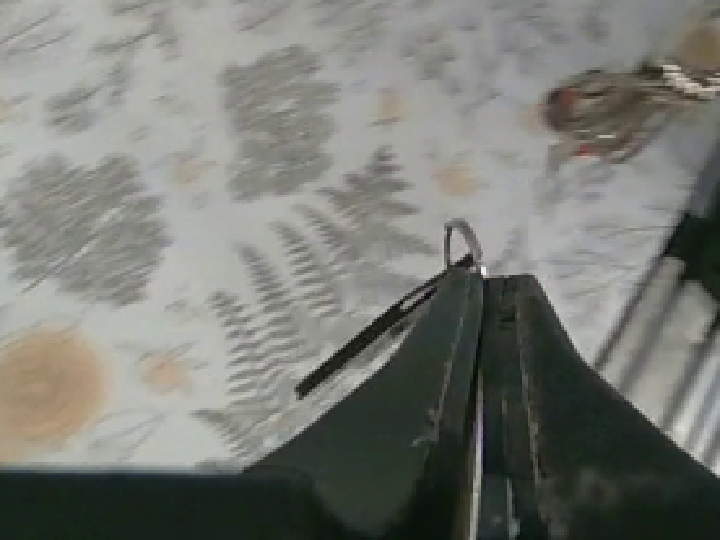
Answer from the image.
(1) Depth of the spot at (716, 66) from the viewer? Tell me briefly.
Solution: The camera is 55.0 centimeters from the spot at (716, 66).
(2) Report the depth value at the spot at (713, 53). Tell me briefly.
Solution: Close to 55.1 centimeters.
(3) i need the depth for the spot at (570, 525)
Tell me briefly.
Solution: Somewhere near 3.6 centimeters.
